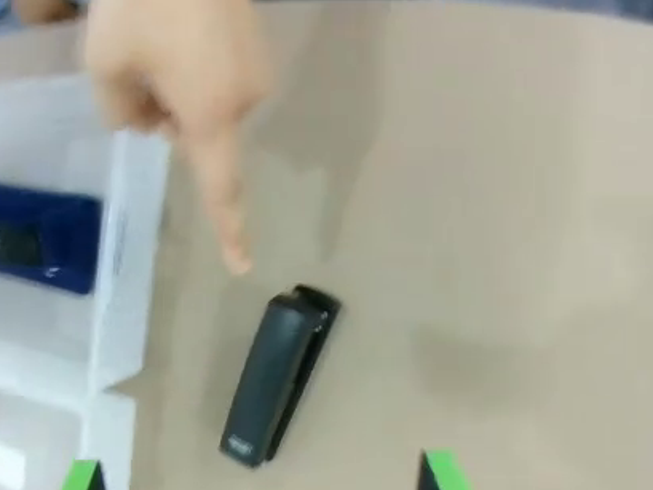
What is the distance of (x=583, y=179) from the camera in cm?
33.6

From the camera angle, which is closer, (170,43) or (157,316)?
(170,43)

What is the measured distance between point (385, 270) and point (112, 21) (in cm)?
22.1

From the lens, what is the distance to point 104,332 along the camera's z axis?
342mm

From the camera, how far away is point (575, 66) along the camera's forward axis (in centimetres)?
34.2

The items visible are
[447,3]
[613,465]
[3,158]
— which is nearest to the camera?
[613,465]

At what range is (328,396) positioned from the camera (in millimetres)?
367

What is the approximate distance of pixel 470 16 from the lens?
36.2 centimetres

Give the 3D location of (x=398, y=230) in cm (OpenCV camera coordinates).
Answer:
(4.5, -0.9, 36.5)

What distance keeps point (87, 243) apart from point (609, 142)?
1.185 feet

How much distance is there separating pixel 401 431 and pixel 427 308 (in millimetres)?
80

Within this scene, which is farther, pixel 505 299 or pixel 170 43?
pixel 505 299

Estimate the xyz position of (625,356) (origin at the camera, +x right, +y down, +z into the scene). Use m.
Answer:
(0.186, 0.064, 0.322)

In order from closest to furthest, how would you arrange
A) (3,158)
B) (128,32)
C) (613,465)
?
1. (128,32)
2. (613,465)
3. (3,158)

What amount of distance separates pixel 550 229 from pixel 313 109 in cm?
17.2

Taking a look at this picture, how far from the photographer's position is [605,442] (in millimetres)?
319

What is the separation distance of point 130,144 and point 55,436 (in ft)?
0.833

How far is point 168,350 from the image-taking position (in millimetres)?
401

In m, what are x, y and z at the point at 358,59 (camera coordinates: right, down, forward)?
(0.023, -0.125, 0.379)

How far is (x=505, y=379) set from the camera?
340 millimetres

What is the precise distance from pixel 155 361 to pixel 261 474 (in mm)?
113

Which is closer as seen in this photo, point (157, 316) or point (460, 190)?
point (460, 190)

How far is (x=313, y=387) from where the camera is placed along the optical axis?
37.0cm
